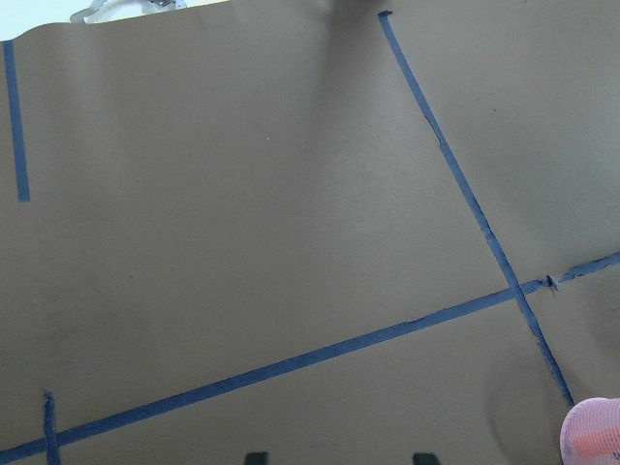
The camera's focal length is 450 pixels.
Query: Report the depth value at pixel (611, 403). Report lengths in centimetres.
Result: 35.2 cm
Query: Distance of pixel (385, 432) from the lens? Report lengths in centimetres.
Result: 35.5 cm
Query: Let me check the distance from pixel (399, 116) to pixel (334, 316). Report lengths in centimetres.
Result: 22.2 cm
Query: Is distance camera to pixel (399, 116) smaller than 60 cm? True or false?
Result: true
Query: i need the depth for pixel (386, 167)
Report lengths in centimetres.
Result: 44.5 cm
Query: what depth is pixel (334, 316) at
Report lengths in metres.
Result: 0.386 m
